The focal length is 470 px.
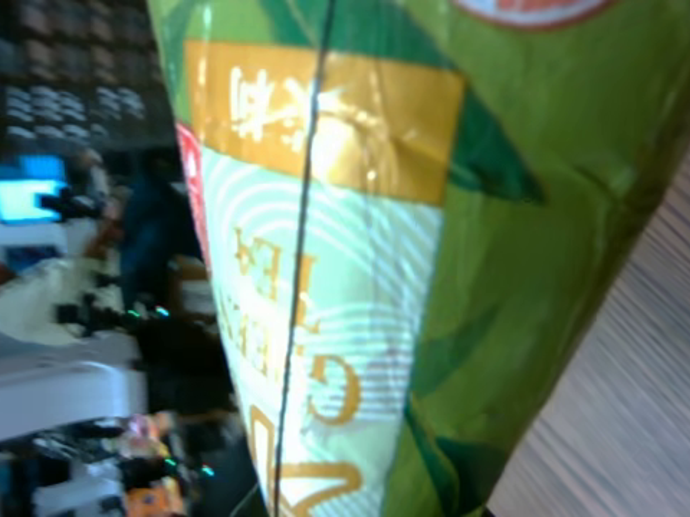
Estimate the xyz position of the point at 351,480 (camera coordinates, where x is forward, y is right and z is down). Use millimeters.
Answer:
(61, 1, 29)

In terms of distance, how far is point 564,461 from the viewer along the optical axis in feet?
0.791

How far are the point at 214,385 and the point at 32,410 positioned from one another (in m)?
0.141

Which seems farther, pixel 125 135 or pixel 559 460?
pixel 125 135

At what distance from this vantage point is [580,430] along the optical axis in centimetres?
23.1

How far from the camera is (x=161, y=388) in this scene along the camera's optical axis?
0.418 m

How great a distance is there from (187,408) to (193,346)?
2.41 inches

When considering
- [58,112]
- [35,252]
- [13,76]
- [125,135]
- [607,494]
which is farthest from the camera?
[35,252]

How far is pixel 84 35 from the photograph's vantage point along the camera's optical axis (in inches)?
15.54

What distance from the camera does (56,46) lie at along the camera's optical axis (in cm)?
39.0

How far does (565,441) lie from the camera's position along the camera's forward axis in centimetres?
23.9

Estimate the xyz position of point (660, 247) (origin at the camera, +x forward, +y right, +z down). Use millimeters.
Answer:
(190, 133, -5)

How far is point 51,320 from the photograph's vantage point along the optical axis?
1581 mm

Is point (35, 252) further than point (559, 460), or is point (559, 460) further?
point (35, 252)

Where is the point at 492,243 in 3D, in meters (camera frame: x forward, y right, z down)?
(0.052, 0.017, -0.002)

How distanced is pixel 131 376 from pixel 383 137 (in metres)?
0.415

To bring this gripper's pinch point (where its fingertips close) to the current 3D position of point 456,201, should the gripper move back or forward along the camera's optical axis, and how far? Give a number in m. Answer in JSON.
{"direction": "back", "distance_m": 0.045}

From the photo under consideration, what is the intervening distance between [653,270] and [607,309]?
0.093 feet

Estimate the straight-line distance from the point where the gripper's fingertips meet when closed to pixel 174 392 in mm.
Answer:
374

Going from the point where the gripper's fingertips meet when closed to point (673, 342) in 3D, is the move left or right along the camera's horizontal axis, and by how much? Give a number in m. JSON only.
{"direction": "right", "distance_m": 0.134}

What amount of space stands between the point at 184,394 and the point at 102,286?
1358 millimetres

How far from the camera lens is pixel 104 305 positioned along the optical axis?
157.6cm

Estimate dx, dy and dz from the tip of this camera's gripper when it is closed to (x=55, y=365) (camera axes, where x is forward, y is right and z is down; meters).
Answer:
(0.291, -0.238, 0.053)

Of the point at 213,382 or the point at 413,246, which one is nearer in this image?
the point at 413,246

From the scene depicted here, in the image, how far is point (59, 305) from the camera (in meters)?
1.587

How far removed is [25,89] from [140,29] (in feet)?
0.349

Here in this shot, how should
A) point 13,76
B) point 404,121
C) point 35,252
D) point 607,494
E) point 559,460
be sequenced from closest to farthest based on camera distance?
point 404,121 < point 607,494 < point 559,460 < point 13,76 < point 35,252
